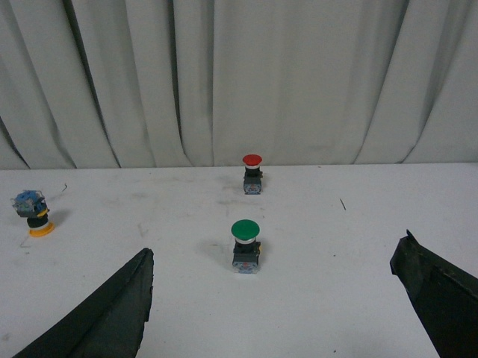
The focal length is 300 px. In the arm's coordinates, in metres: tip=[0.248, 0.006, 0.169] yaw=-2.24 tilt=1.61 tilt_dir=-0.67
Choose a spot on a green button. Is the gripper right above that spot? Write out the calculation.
Green button: at (246, 247)
Spot straight below the gripper: below the image
Error right in the image ≈ -0.004 m
Error up in the image ≈ 0.247 m
Image right, in the arm's axes = (cos(yaw), sin(yaw)) = (cos(-2.24), sin(-2.24)) = (-0.620, -0.784)
Image up, in the arm's axes = (-sin(yaw), cos(yaw)) = (0.784, -0.620)
Move = error right * image right + error up * image up = -0.004 * (-0.620, -0.784) + 0.247 * (0.784, -0.620) = (0.196, -0.150) m
Goal = tip + move = (0.248, 0.006) + (0.196, -0.150) = (0.444, -0.144) m
Distance to move = sqrt(0.196^2 + (-0.150)^2) = 0.247 m
Lined up (within 0.02 m)? 0.247 >= 0.02, so no
